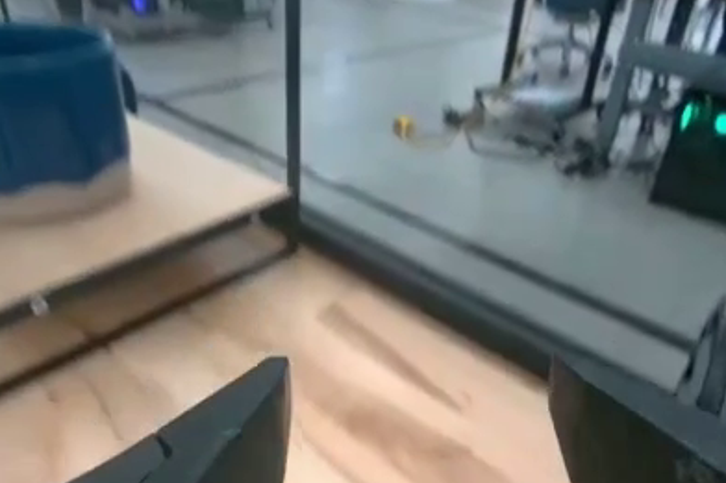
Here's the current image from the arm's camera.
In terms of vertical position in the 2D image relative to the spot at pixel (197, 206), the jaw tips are further down.
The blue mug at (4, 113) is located 28.2 cm from the end effector's fingertips.
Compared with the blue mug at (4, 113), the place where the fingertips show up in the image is lower.
